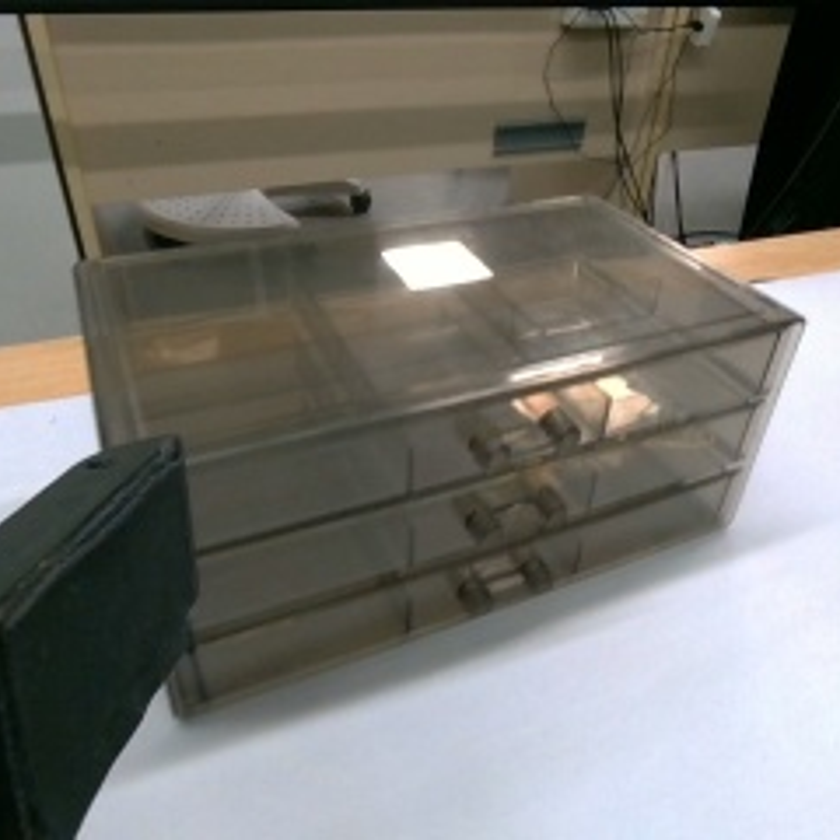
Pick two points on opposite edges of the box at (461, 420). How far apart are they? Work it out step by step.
Actual span ≈ 15.8 cm
Edges: (410, 226), (510, 601)
Span in the image = √((510 - 410)² + (601 - 226)²) = 388 px
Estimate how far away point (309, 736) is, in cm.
24.4
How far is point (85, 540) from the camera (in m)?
0.069
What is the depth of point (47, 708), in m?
0.063
